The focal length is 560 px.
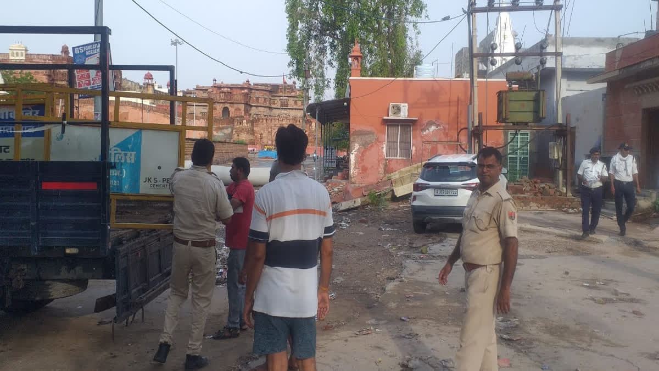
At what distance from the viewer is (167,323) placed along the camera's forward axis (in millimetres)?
4672

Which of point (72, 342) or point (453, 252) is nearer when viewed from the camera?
point (453, 252)

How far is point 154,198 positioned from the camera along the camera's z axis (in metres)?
5.45

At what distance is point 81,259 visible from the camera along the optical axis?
4855mm

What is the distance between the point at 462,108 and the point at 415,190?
1151 centimetres

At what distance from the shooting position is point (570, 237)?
10.9 m

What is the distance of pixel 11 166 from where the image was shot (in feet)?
14.6

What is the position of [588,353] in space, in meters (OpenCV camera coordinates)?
(2.23, 1.44, 4.85)

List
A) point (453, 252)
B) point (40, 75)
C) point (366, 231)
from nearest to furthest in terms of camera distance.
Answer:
1. point (453, 252)
2. point (366, 231)
3. point (40, 75)

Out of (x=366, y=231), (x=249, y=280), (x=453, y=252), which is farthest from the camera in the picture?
(x=366, y=231)

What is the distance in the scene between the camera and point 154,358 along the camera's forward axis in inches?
184

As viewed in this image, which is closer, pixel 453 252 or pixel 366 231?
pixel 453 252

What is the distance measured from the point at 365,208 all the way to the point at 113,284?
31.8 feet

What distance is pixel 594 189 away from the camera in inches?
400

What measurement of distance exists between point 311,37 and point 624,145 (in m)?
22.7

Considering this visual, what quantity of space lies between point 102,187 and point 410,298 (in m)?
3.84

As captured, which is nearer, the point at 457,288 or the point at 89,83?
the point at 457,288

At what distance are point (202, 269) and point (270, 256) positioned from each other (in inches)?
68.0

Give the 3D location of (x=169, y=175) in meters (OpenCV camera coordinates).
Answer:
(-1.56, -0.10, 5.49)

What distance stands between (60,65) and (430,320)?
4.32 meters

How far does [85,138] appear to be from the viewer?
5.27m

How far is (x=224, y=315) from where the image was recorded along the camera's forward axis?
6352 millimetres

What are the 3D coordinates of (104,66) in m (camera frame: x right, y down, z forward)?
(-1.78, -0.94, 4.45)
